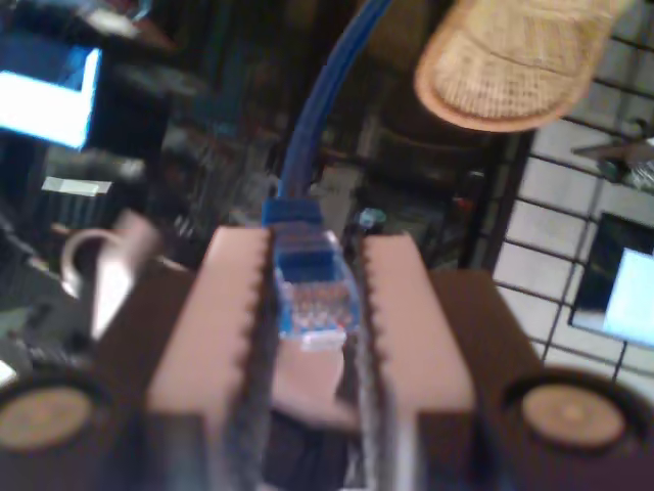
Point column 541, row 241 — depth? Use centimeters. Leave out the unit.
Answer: 235
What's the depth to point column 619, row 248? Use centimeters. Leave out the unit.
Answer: 215
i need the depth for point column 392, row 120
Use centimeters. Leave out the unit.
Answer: 256
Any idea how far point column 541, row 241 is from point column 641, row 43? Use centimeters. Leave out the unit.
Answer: 80
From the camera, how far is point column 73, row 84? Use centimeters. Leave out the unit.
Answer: 190
